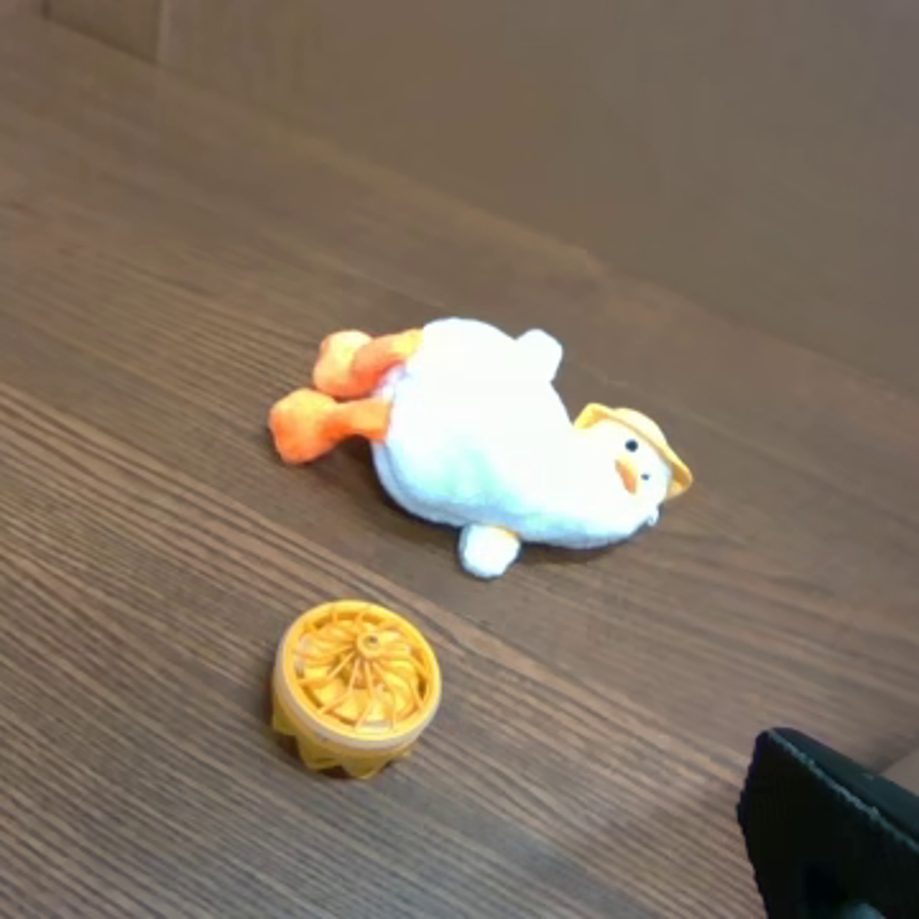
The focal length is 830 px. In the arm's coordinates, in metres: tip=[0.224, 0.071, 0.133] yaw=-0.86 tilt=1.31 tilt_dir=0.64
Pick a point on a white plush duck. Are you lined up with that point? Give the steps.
White plush duck: at (514, 473)
Where the gripper would land if lowered straight down: below the image
Offset right in the image: about 0.092 m
Offset up in the image: about 0.181 m
Image right, in the arm's axes = (cos(yaw), sin(yaw)) = (cos(-0.86), sin(-0.86)) = (0.652, -0.758)
Image up, in the arm's axes = (-sin(yaw), cos(yaw)) = (0.758, 0.652)
Move = offset right * image right + offset up * image up = 0.092 * (0.652, -0.758) + 0.181 * (0.758, 0.652) = (0.197, 0.048) m
Goal = tip + move = (0.224, 0.071) + (0.197, 0.048) = (0.421, 0.119) m
Length of the move = sqrt(0.197^2 + 0.048^2) = 0.203 m
Lined up (within 0.02 m)? 0.203 >= 0.02, so no
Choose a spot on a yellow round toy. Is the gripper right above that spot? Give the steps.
Yellow round toy: at (356, 664)
Where the gripper would land if lowered straight down: below the image
Offset right in the image: about 0.036 m
Offset up in the image: about 0.098 m
Image right, in the arm's axes = (cos(yaw), sin(yaw)) = (cos(-0.86), sin(-0.86)) = (0.652, -0.758)
Image up, in the arm's axes = (-sin(yaw), cos(yaw)) = (0.758, 0.652)
Move = offset right * image right + offset up * image up = 0.036 * (0.652, -0.758) + 0.098 * (0.758, 0.652) = (0.098, 0.037) m
Goal = tip + move = (0.224, 0.071) + (0.098, 0.037) = (0.322, 0.108) m
Length of the move = sqrt(0.098^2 + 0.037^2) = 0.105 m
Lined up (within 0.02 m)? 0.105 >= 0.02, so no
